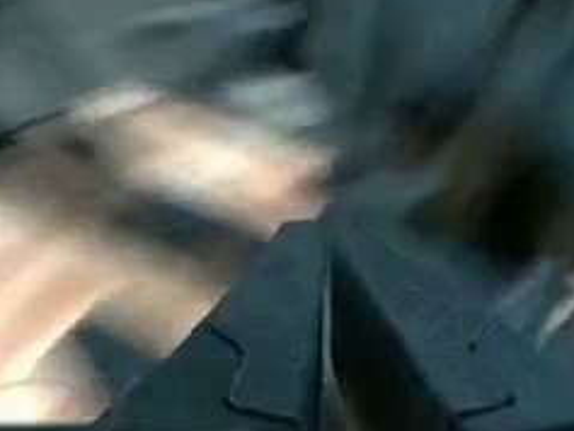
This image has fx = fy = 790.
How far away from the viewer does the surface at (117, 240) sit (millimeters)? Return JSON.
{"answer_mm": 619}
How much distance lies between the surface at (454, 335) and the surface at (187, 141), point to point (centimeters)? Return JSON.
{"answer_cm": 67.2}
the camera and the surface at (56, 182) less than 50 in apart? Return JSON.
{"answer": true}
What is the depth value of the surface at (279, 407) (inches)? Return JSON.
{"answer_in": 2.4}
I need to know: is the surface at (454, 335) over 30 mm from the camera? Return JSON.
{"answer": true}
